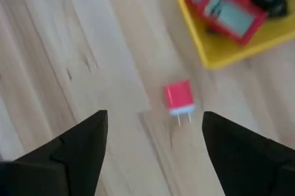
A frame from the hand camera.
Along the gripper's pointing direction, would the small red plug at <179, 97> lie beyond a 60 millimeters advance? yes
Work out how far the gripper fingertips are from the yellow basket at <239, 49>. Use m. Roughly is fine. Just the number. 0.16
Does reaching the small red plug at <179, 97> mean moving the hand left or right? right
